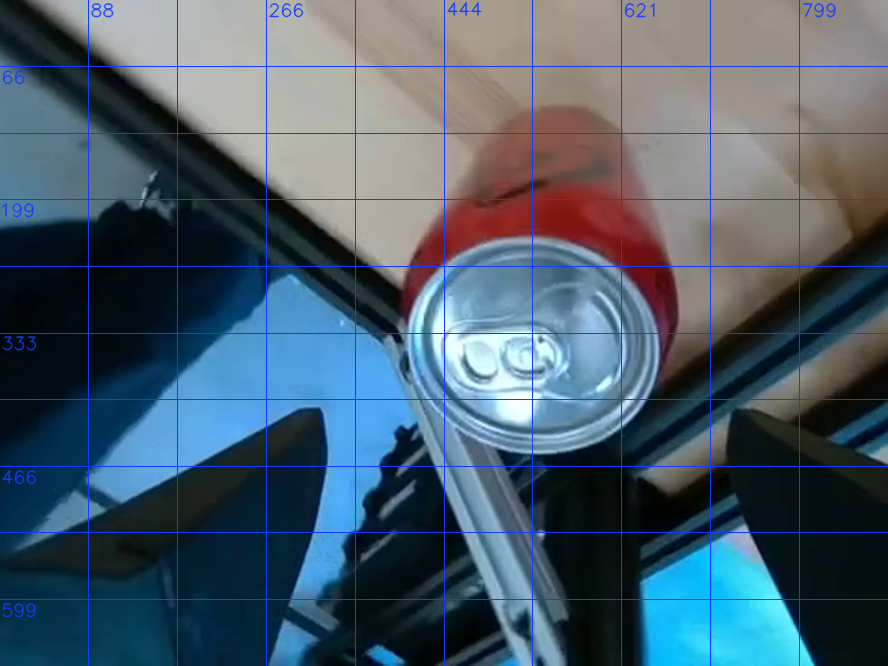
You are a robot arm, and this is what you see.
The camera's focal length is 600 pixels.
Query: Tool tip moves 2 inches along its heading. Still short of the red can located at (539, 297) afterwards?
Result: No
